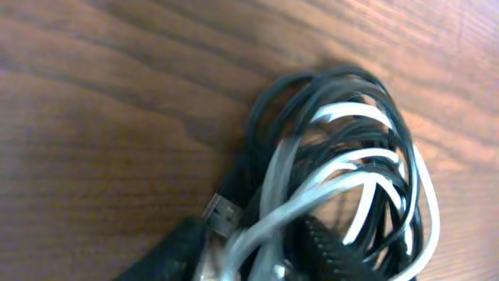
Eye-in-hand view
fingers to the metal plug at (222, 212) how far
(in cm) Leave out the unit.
1.2
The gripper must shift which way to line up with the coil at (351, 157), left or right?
right
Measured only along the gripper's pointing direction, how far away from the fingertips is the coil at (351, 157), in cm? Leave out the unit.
1.8
